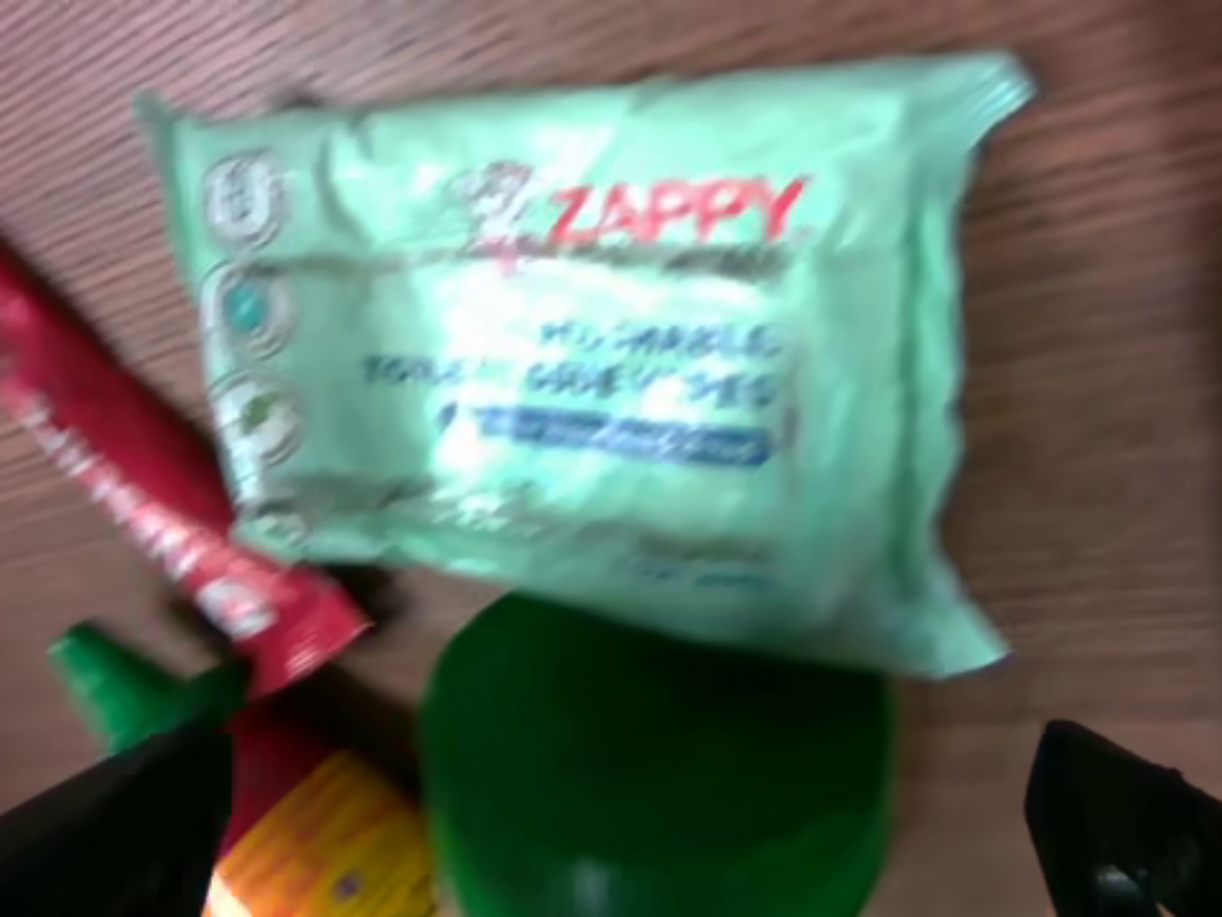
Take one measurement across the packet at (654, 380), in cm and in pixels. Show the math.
Actual size ~ 10.9 cm
Edge pixels: (215, 405), (960, 364)
Apparent size = sqrt((960 - 215)**2 + (405 - 364)**2) = 746 px
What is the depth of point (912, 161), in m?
0.09
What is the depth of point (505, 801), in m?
0.10
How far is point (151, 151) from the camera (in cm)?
15.1
